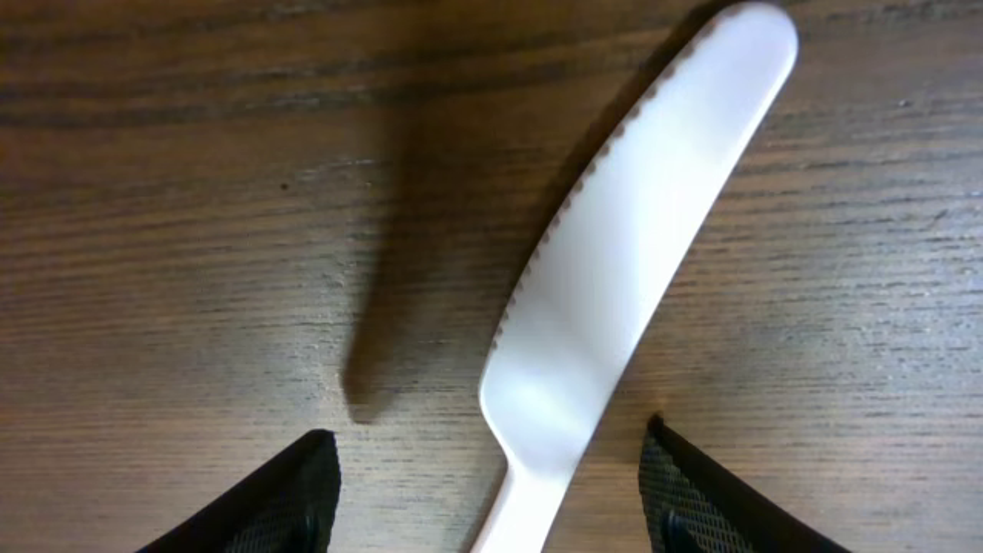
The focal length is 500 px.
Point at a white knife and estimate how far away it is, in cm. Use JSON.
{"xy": [625, 223], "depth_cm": 7.3}
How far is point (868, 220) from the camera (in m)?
0.07
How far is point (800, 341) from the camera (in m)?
0.08
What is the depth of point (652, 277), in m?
0.08
